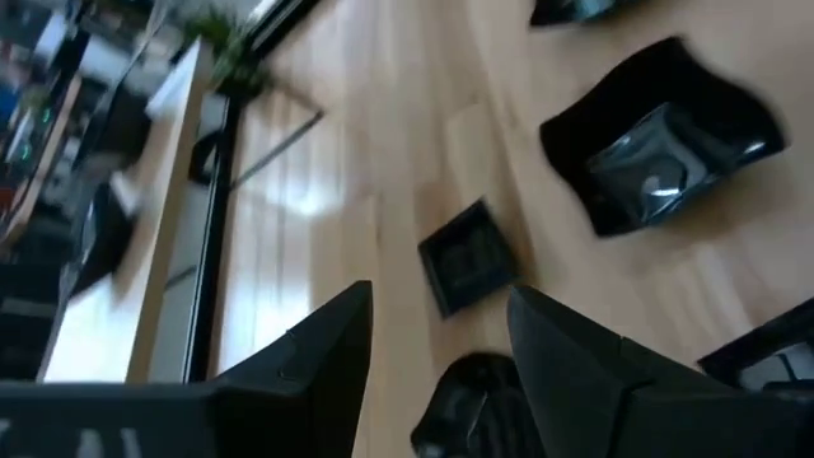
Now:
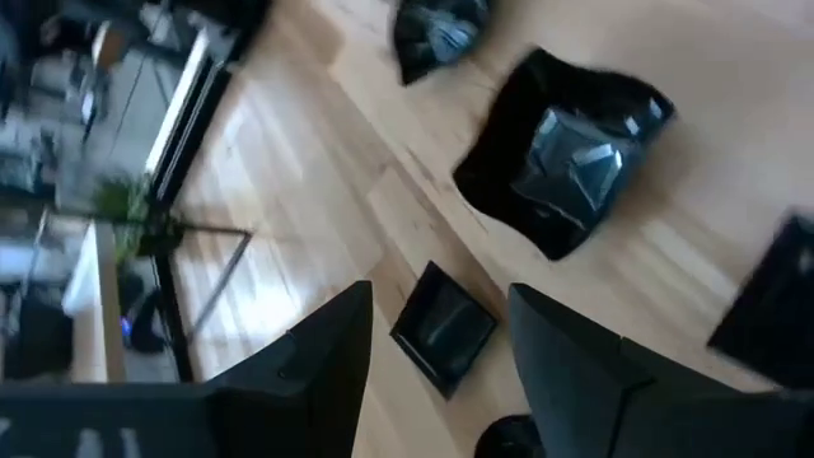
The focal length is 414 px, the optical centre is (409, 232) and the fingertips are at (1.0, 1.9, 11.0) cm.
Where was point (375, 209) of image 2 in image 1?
[450, 134]
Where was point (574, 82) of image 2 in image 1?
[699, 84]
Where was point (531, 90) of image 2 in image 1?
[648, 80]
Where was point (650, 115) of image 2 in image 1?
[748, 147]
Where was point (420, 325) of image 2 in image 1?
[446, 250]
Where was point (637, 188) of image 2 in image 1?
[706, 207]
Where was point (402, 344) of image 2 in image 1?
[425, 259]
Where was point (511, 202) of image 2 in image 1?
[581, 174]
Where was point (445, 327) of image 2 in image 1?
[469, 258]
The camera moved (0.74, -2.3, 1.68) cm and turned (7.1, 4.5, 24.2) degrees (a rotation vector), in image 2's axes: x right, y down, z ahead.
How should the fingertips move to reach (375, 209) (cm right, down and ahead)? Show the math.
In image 1: (450, 134)
Lens distortion: small
With the camera's turn undone = (450, 134) rotated by (-7.1, -4.5, -24.2) degrees = (386, 184)
Disparity in y = 184 - 209 = -25 px
Pixels from centre = 184 - 232 = -48 px
Depth = (focal length · move down - pixels from centre · move ahead) / disparity = (414 · (-2.3) - (-48) · 1.68) / (-25) = (-952.2 - (-80.64)) / (-25) = -871.56 / (-25) = 34.9 cm
Right of the camera = (x - centre x) · depth / focal length = (375 - 409) · 34.9 / 414 = -2.9 cm
Down from the camera = (y - centre y) · depth / focal length = (209 - 232) · 34.9 / 414 = -1.9 cm
From the fingertips = (right, down, depth) - fingertips = (-2.9, -1.9, 34.9) - (1.0, 1.9, 11.0) = (-3.9, -3.8, 23.9) cm
Between the fingers? no
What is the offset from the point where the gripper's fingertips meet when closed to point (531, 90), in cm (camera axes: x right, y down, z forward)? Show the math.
In image 1: (648, 80)
Lens distortion: small, but the point shifts too little to triangulate reliably
Depth by eye ≈ 23.3 cm
Right of the camera = (x - centre x) · depth / focal length = (531 - 409) · 23.3 / 414 = 6.9 cm
Down from the camera = (y - centre y) · depth / focal length = (90 - 232) · 23.3 / 414 = -8.0 cm
From the fingertips = (right, down, depth) - fingertips = (6.9, -8.0, 23.3) - (1.0, 1.9, 11.0) = (5.9, -9.9, 12.3) cm
Between the fingers? no
